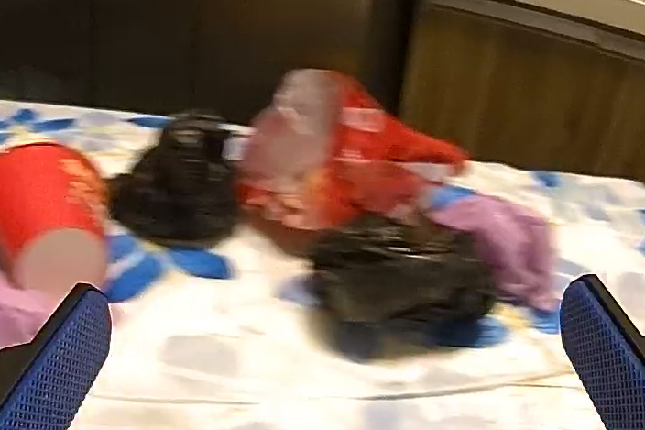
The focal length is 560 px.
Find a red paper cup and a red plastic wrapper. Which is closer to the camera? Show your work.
Red paper cup: pixel (45, 197), depth ≈ 25.5 cm
Red plastic wrapper: pixel (324, 159), depth ≈ 31.8 cm
Compare the depths: 25.5 < 31.8
Closer to the camera: red paper cup
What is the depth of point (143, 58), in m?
1.140
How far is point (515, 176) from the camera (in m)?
0.521
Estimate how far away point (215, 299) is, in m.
0.283
